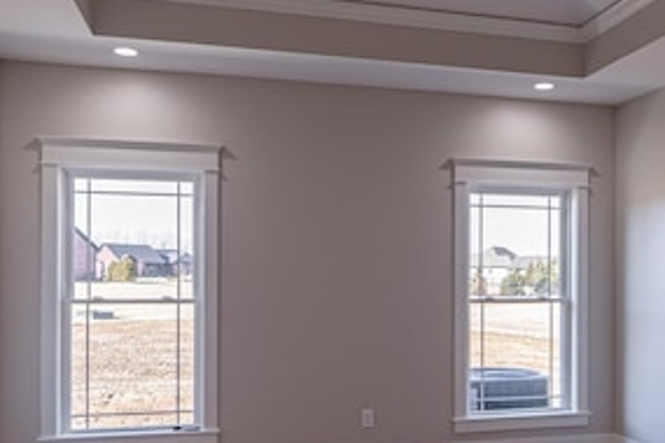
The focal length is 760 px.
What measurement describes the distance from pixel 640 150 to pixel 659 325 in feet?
4.21

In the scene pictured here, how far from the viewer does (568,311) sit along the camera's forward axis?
18.4 ft

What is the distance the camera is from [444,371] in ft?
17.5

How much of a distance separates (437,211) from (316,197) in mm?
869

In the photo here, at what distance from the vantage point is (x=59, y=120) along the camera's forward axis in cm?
504

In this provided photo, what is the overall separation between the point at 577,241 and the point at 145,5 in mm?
3362

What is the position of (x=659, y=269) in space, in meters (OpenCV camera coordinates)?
(2.29, 0.33, 5.03)

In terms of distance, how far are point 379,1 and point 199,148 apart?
1501 millimetres

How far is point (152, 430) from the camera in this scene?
16.7ft

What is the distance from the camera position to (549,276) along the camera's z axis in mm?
5636

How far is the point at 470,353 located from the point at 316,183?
65.1 inches

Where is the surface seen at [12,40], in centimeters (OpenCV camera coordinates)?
(-178, -101, 465)

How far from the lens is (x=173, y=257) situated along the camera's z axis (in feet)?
17.1

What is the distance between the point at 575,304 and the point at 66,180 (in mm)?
3650

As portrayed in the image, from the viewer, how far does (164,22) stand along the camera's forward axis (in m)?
4.50

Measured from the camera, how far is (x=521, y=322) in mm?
5551

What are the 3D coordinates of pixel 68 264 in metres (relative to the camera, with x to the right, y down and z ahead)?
(-1.65, 0.29, 5.12)

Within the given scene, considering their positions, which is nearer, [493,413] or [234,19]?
[234,19]

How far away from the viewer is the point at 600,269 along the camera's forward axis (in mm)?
5564
